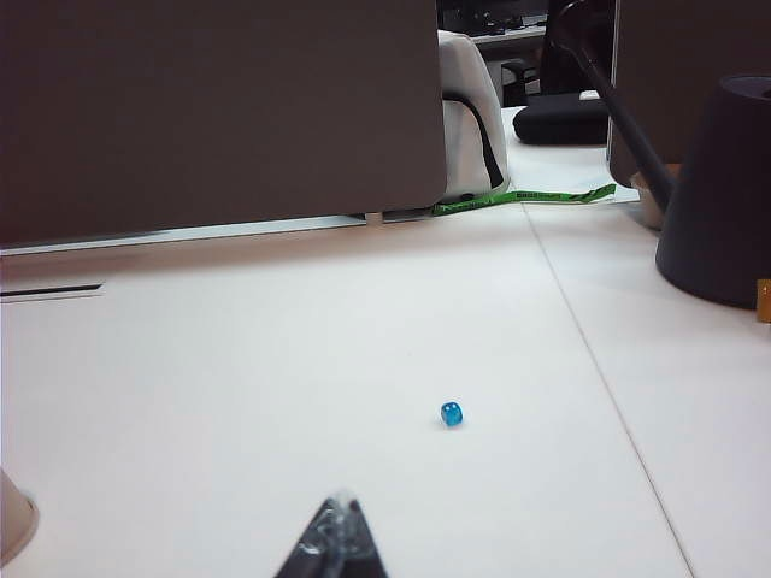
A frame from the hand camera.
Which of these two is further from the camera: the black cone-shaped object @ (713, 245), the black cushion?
I'd go with the black cushion.
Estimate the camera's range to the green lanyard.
That's 0.713 metres.
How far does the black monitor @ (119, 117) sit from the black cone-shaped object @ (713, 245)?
Roughly 0.653 metres.
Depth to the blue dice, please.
I'd say 0.371 metres.
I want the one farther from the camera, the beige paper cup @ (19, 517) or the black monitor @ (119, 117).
It's the black monitor.
